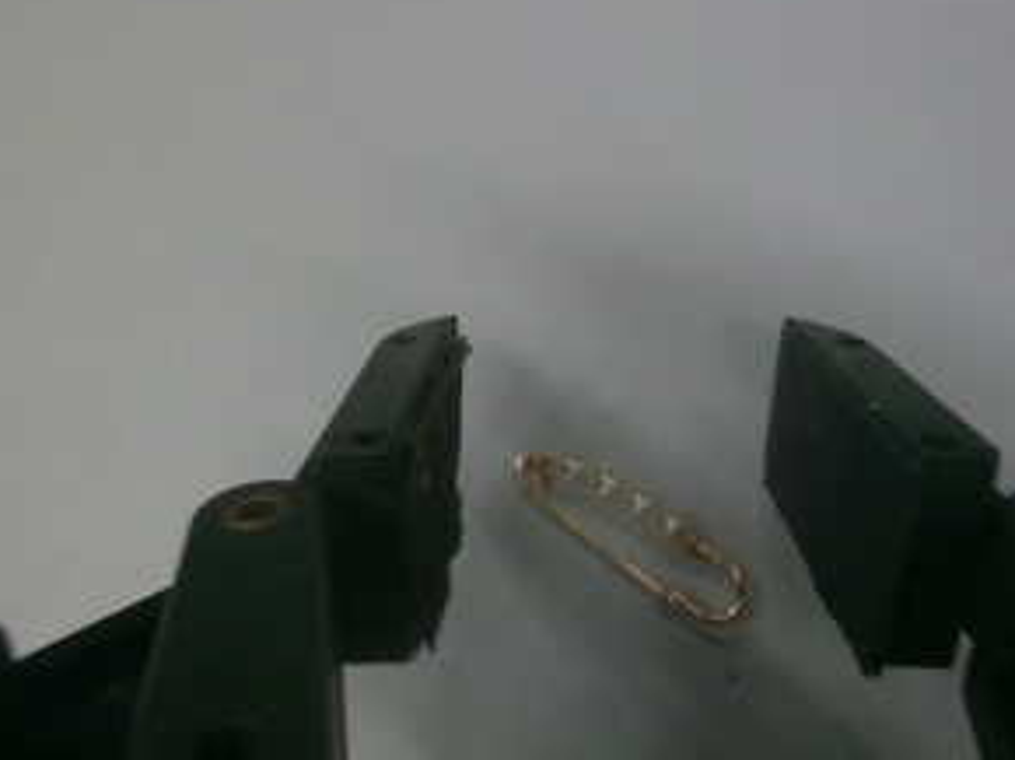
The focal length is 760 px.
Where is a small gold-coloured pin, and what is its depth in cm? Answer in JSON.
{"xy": [540, 471], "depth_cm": 11.9}
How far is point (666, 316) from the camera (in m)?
0.130
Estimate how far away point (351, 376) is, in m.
0.131
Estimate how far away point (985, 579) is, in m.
0.068
